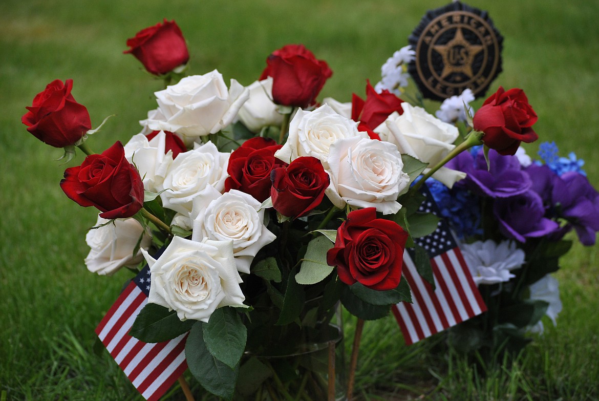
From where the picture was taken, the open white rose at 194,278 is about 78.2 cm away.
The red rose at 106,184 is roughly 7.1 cm across.
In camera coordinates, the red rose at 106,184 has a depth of 77.4 cm.
